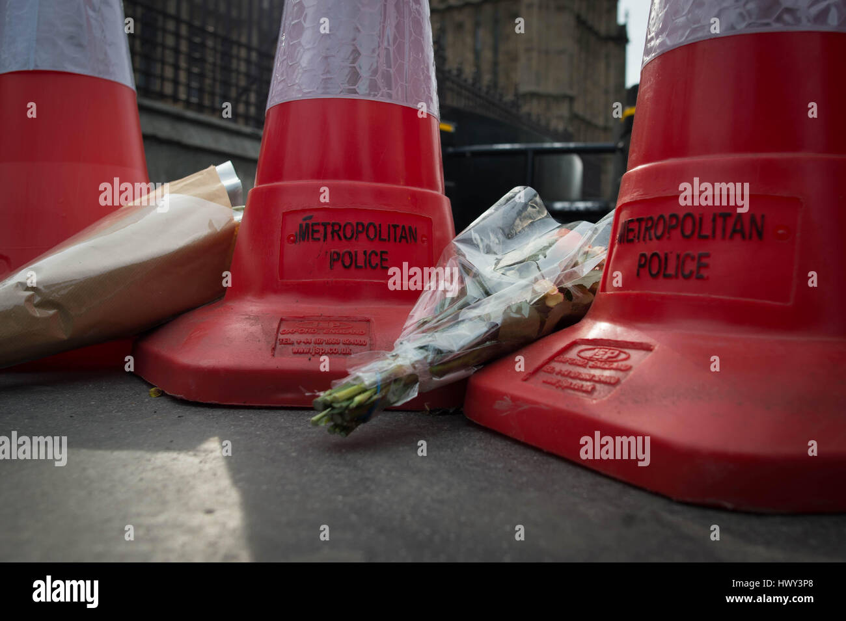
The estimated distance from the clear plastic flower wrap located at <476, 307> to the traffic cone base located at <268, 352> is 238 mm.
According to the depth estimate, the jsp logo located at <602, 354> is 799 mm from the camera.
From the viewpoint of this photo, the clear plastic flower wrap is 915 mm away.
